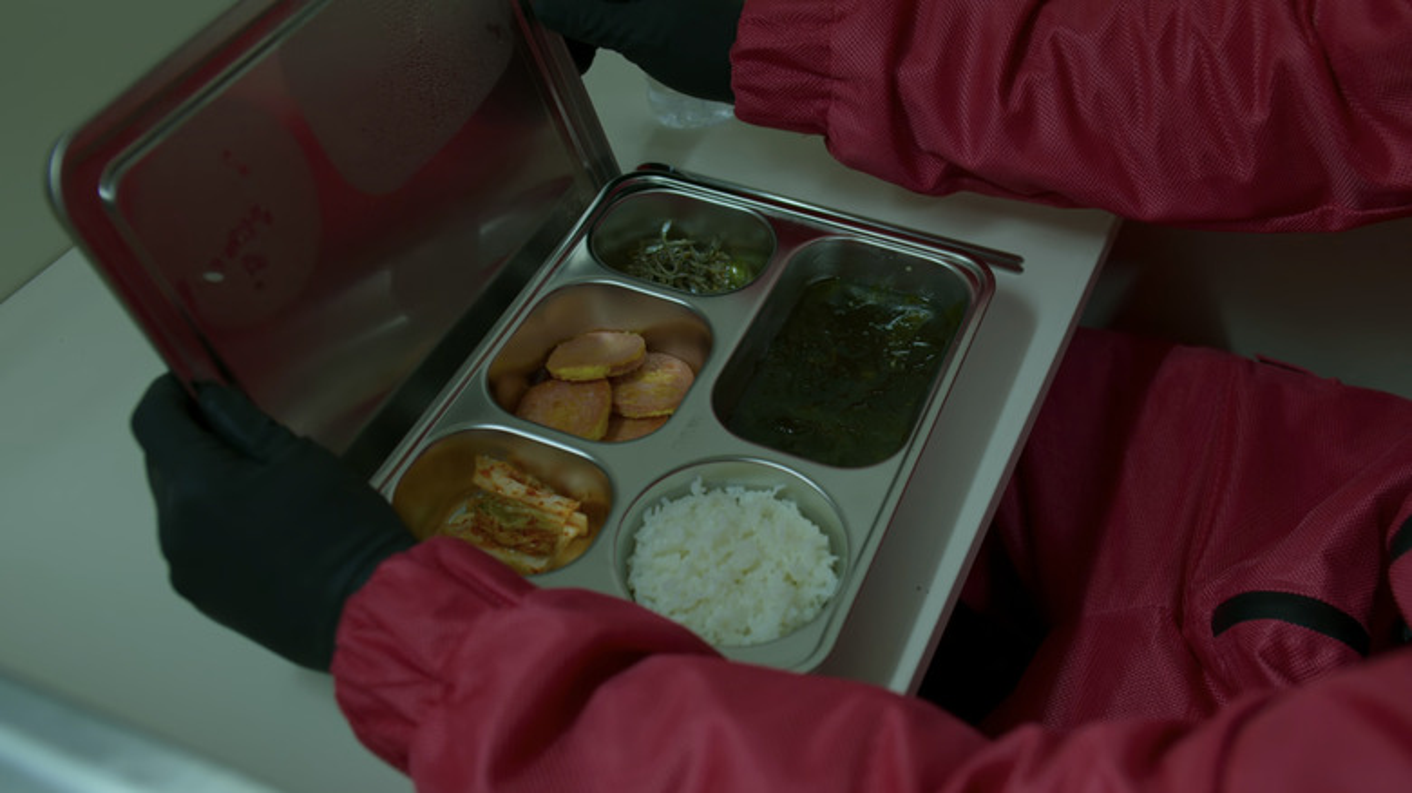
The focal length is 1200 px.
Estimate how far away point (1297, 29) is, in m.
0.54
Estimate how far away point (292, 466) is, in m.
0.49
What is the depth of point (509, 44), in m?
0.62
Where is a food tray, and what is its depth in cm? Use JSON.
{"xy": [710, 397], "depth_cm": 58.1}
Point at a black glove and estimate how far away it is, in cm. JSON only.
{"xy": [259, 520], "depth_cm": 47.5}
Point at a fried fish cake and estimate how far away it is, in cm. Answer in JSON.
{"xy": [596, 355], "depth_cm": 63.0}
